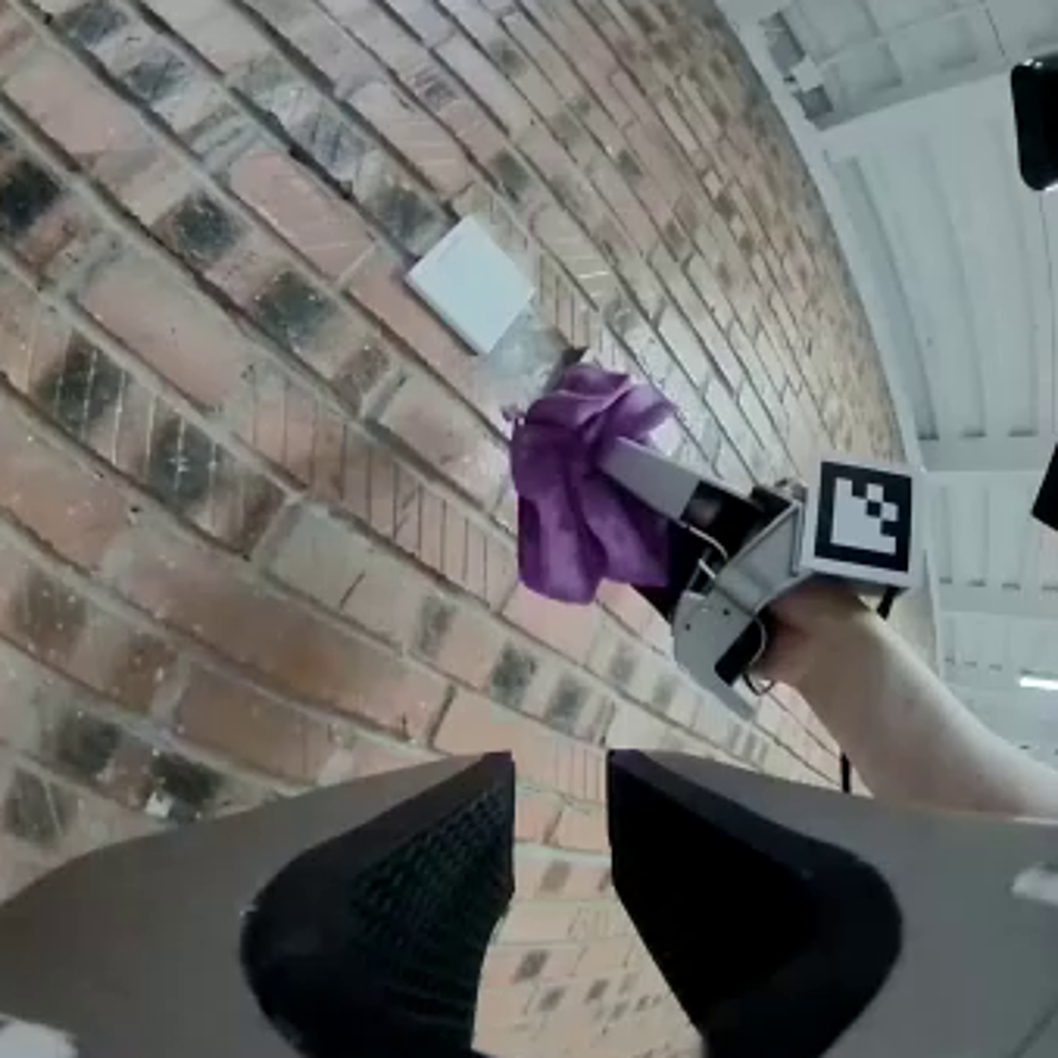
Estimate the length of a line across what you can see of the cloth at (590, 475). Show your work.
Actual size ≈ 15.1 cm
Edges: (586, 601), (595, 367)
Size in the image = √((595 - 586)² + (601 - 367)²) = 234 px
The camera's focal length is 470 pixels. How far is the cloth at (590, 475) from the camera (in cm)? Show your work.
Depth = focal length · actual size / size in the image = 470 · 15.1 / 234 = 30.3 cm
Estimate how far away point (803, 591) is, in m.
0.224
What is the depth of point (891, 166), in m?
1.072
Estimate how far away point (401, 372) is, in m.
0.336
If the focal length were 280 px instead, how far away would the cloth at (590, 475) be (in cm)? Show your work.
Depth = focal length · actual size / size in the image = 280 · 15.1 / 234 = 18.1 cm
